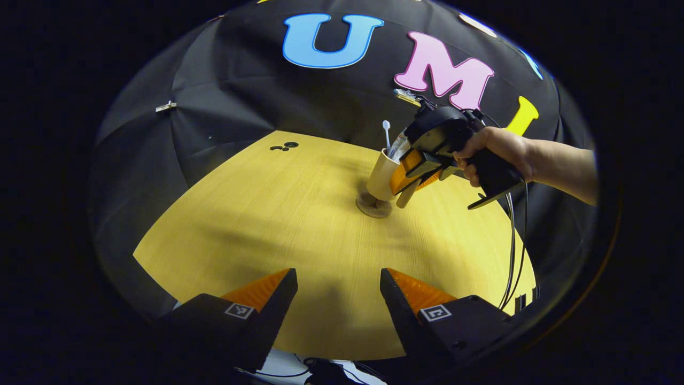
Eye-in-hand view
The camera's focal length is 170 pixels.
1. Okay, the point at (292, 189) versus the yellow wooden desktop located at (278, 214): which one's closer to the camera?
The yellow wooden desktop located at (278, 214)
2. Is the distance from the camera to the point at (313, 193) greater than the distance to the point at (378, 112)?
No
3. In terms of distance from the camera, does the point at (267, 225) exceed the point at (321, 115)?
No
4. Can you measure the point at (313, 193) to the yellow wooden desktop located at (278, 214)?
Approx. 10.7 centimeters
